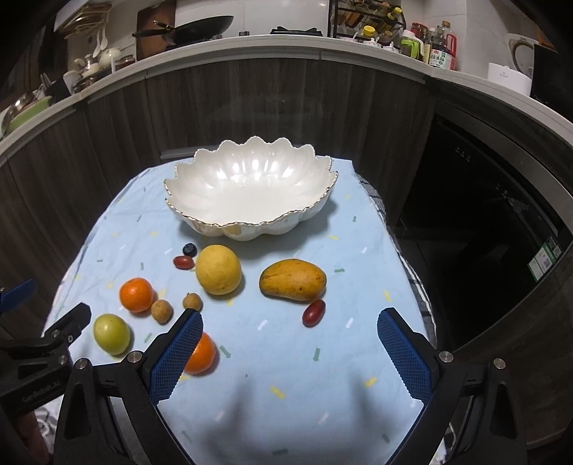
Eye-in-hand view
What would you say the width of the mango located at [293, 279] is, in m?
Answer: 0.047 meters
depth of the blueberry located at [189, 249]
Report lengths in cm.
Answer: 29.0 centimeters from the camera.
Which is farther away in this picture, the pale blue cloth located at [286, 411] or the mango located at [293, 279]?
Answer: The mango is farther.
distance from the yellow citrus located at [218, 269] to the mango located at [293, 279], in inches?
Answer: Roughly 3.2 inches.
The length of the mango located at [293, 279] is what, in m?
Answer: Roughly 0.074 meters.
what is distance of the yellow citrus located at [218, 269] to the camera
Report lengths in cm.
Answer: Maybe 22.5 centimeters.
